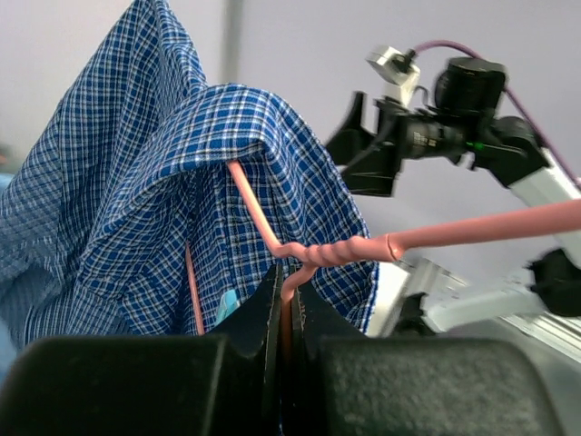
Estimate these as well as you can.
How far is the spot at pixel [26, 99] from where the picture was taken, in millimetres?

626 millimetres.

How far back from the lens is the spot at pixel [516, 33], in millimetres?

Around 640 millimetres.

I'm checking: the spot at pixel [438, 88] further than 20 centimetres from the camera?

yes

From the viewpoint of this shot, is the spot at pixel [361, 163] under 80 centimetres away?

yes

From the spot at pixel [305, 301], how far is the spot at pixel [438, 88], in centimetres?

The distance is about 41.8 centimetres.

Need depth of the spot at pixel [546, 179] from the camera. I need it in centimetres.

Somewhere near 44.0 centimetres.

